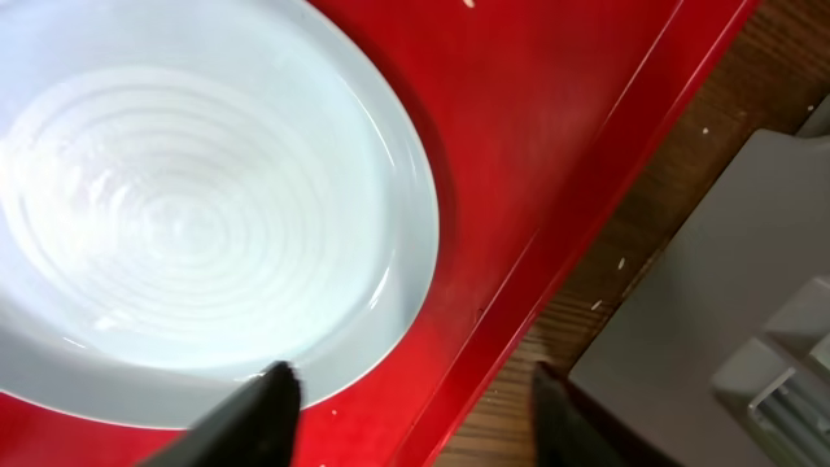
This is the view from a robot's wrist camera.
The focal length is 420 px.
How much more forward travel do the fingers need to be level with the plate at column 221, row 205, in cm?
Approximately 7.4 cm.
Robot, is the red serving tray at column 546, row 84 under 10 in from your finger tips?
yep
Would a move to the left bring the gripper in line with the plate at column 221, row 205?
yep
